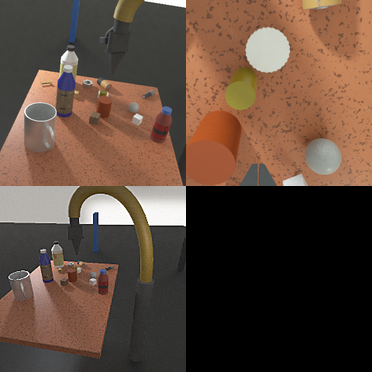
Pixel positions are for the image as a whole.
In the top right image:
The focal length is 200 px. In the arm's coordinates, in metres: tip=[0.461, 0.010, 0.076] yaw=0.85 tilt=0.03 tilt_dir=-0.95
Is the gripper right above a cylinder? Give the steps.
Cylinder: at (241, 89)
Going straight down, the gripper lands at: (259, 88)
Offset right in the picture ≈ -0.015 m
Offset up in the picture ≈ 0.017 m
Picture right, in the arm's axes = (cos(yaw), sin(yaw)) = (cos(0.85), sin(0.85)) = (0.660, 0.751)
Picture up, in the arm's axes = (-sin(yaw), cos(yaw)) = (-0.751, 0.660)
Move = offset right × picture right + offset up × picture up = -0.015 × (0.660, 0.751) + 0.017 × (-0.751, 0.660) = (-0.023, 0.000) m
Goal = tip + move = (0.461, 0.010) + (-0.023, 0.000) = (0.438, 0.010) m
Distance to move = √((-0.023)² + 0.000²) = 0.023 m
Lined up (within 0.02 m)? 0.023 ≥ 0.02, so no
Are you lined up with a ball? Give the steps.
Ball: at (322, 156)
Going straight down, the gripper lands at: (259, 88)
Offset right in the picture ≈ 0.067 m
Offset up in the picture ≈ -0.063 m
Picture right, in the arm's axes = (cos(yaw), sin(yaw)) = (cos(0.85), sin(0.85)) = (0.660, 0.751)
Picture up, in the arm's axes = (-sin(yaw), cos(yaw)) = (-0.751, 0.660)
Move = offset right × picture right + offset up × picture up = 0.067 × (0.660, 0.751) + (-0.063) × (-0.751, 0.660) = (0.092, 0.009) m
Goal = tip + move = (0.461, 0.010) + (0.092, 0.009) = (0.553, 0.019) m
Distance to move = √(0.092² + 0.009²) = 0.092 m
Lined up (within 0.02 m)? 0.092 ≥ 0.02, so no
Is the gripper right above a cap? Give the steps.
Cap: at (267, 49)
Going straight down, the gripper lands at: (259, 88)
Offset right in the picture ≈ 0.008 m
Offset up in the picture ≈ 0.046 m
Picture right, in the arm's axes = (cos(yaw), sin(yaw)) = (cos(0.85), sin(0.85)) = (0.660, 0.751)
Picture up, in the arm's axes = (-sin(yaw), cos(yaw)) = (-0.751, 0.660)
Move = offset right × picture right + offset up × picture up = 0.008 × (0.660, 0.751) + 0.046 × (-0.751, 0.660) = (-0.029, 0.036) m
Goal = tip + move = (0.461, 0.010) + (-0.029, 0.036) = (0.432, 0.046) m
Distance to move = √((-0.029)² + 0.036²) = 0.046 m
Lined up (within 0.02 m)? 0.046 ≥ 0.02, so no
